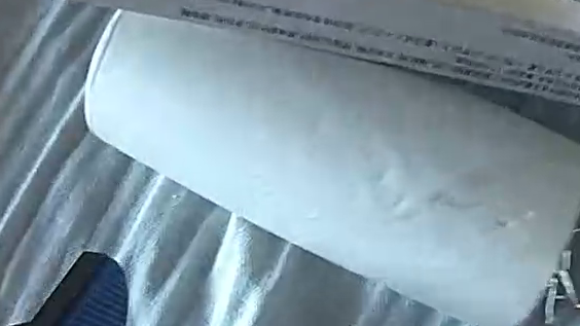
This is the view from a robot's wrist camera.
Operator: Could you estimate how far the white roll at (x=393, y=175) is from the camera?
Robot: 11.1 cm.
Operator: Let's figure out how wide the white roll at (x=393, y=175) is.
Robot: 3.7 cm.
